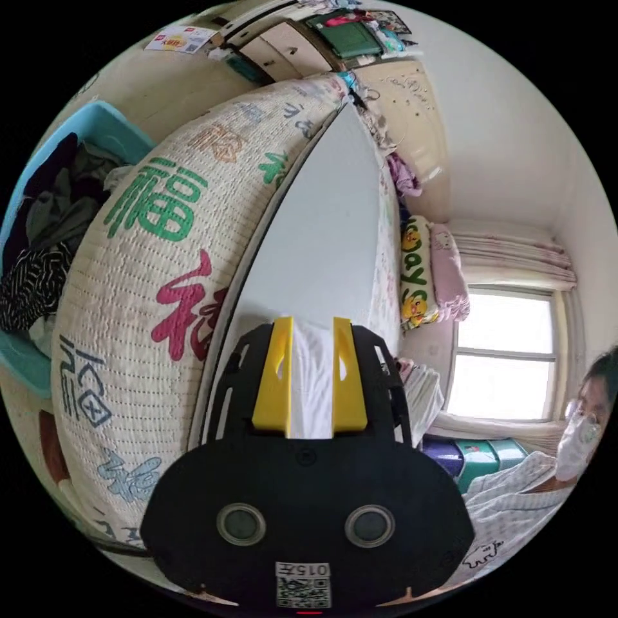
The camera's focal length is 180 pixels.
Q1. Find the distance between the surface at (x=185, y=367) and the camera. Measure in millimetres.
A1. around 148mm

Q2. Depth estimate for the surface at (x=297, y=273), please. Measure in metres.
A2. around 0.264m

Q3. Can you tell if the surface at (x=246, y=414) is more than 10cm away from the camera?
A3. no

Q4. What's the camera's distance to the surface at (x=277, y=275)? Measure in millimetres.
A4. around 230mm

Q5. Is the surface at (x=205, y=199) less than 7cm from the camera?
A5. no

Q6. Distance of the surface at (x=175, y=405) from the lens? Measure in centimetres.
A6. around 13.2cm

